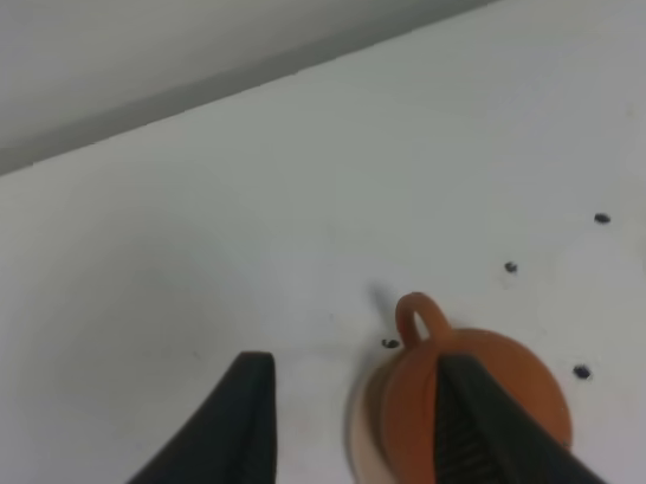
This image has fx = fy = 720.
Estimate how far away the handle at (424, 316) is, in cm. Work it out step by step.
Real size ≈ 2.7 cm
Endpoints: (396, 327), (440, 310)
Size in pixels = sqrt((440 - 396)^2 + (327 - 310)^2) = 47 px
Depth = focal length * real size / size in pixels = 720 * 2.7 / 47 = 41.4 cm
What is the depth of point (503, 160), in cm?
48.7
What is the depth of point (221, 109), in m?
0.486
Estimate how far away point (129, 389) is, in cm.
37.0
